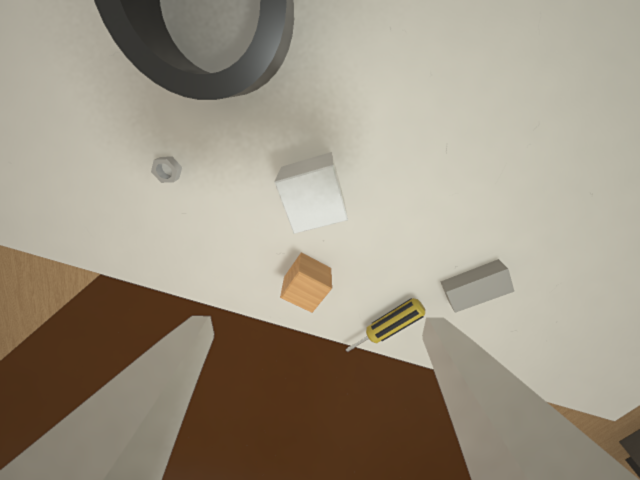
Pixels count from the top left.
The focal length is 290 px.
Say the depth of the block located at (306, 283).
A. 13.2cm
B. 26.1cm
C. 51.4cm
B. 26.1cm
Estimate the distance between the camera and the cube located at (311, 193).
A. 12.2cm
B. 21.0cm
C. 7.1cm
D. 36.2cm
B. 21.0cm
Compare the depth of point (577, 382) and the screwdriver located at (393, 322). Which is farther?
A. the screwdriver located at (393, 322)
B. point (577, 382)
B. point (577, 382)
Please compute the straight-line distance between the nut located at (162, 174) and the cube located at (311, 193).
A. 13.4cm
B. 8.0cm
A. 13.4cm
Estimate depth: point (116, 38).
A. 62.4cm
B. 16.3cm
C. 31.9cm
B. 16.3cm
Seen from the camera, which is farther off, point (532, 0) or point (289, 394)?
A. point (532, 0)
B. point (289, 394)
B. point (289, 394)
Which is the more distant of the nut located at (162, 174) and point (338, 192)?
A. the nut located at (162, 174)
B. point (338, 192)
A. the nut located at (162, 174)
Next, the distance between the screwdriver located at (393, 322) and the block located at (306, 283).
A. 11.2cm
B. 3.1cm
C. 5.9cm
A. 11.2cm
